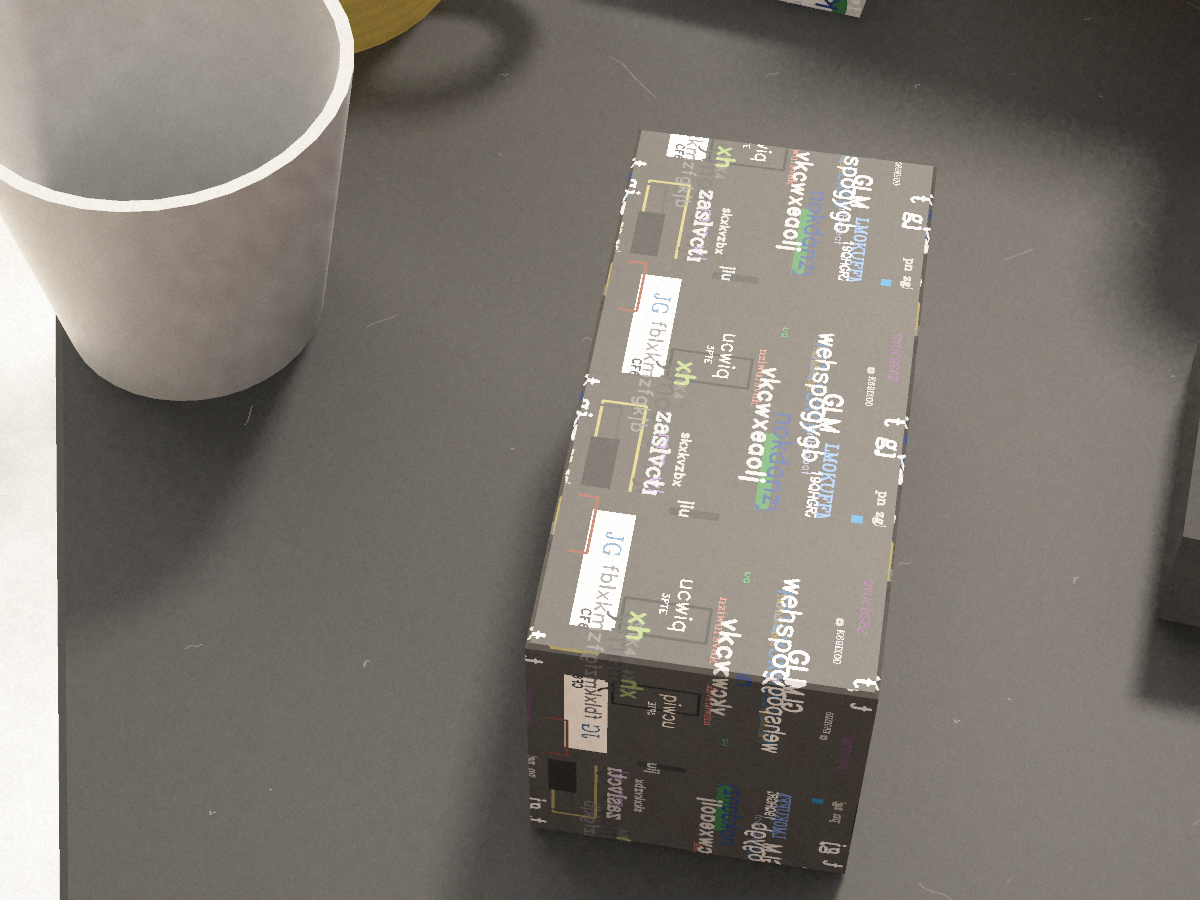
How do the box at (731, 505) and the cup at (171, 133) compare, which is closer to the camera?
box
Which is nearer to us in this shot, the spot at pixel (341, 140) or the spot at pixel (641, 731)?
spot at pixel (641, 731)
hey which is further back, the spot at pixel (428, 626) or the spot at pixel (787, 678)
spot at pixel (428, 626)
